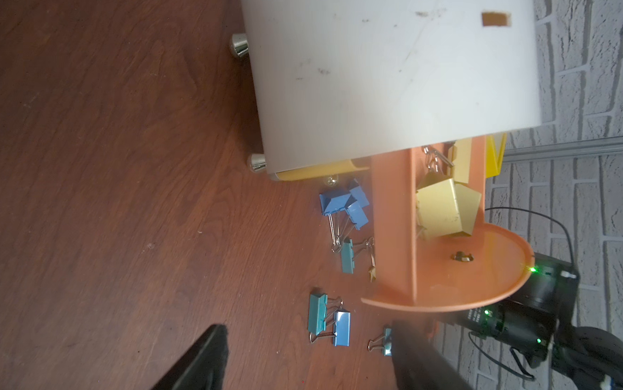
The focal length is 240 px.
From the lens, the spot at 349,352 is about 42.6 centimetres away.
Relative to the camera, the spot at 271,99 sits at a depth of 19.0 centimetres.
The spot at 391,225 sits 15.6 centimetres from the camera.
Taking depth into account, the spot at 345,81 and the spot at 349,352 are 43.6 centimetres apart.
